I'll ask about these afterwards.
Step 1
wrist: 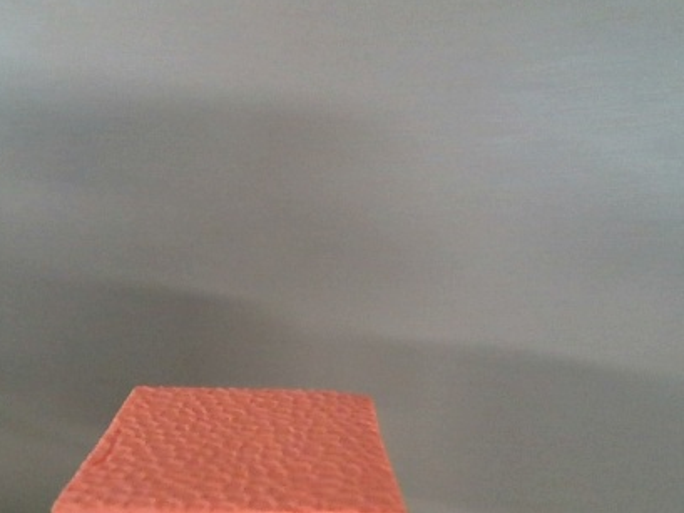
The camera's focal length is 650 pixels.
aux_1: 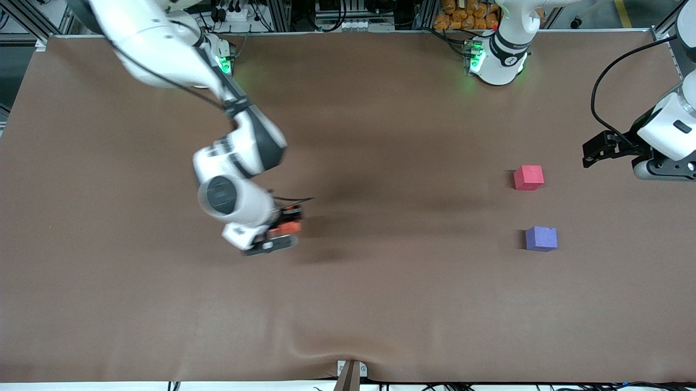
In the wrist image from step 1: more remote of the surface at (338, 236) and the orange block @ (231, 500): surface at (338, 236)
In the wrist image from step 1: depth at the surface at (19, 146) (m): 0.251
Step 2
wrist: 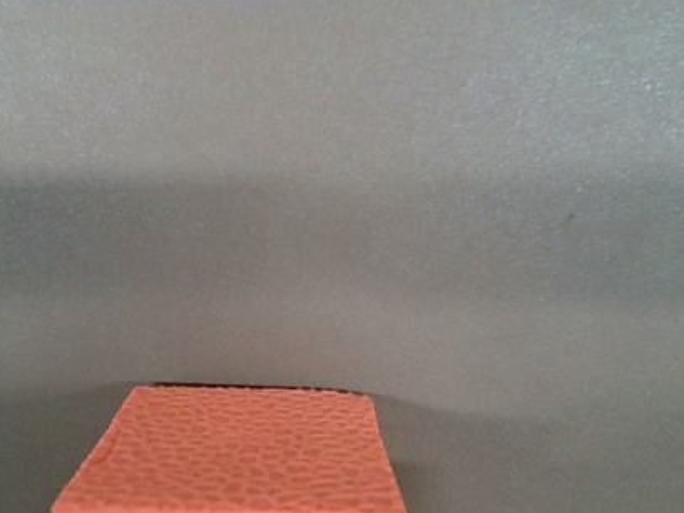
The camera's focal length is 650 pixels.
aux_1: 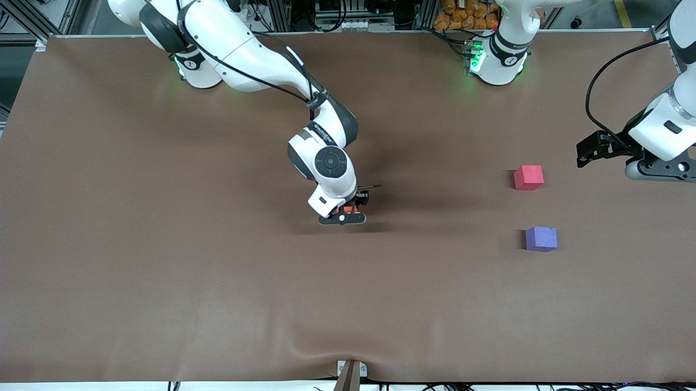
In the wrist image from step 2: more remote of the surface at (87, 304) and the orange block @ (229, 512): surface at (87, 304)
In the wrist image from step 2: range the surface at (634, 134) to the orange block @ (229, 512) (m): 0.120
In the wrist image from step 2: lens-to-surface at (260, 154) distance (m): 0.152
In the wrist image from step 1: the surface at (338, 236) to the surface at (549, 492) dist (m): 0.134
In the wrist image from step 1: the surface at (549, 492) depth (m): 0.264
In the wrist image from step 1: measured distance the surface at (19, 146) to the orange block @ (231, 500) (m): 0.200
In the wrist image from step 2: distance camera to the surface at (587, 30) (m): 0.150
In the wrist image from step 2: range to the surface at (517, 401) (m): 0.162
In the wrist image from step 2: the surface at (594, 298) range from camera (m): 0.159
